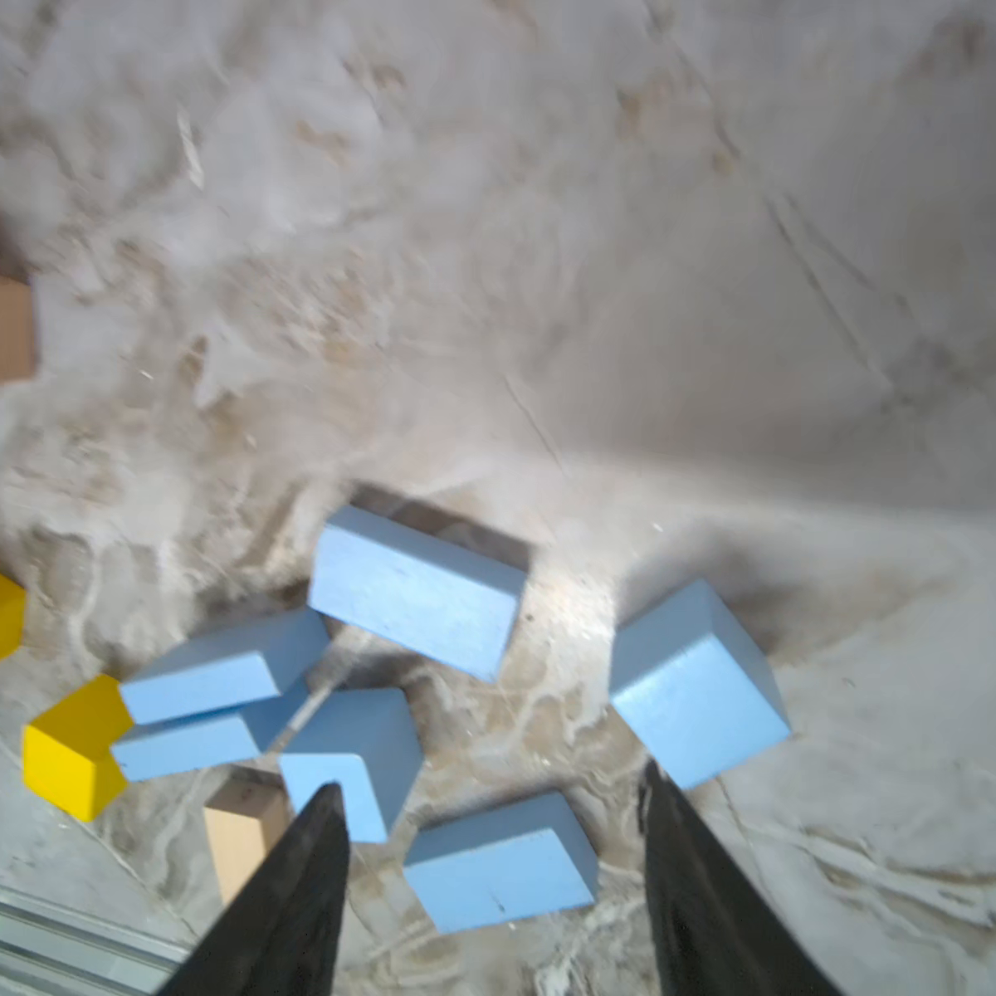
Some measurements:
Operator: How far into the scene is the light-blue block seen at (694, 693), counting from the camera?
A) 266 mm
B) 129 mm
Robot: B
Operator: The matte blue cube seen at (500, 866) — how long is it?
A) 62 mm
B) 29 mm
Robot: A
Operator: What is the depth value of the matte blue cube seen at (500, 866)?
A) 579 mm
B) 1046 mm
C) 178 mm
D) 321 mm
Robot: C
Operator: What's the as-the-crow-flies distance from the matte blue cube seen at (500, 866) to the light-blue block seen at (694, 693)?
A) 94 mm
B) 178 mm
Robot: A
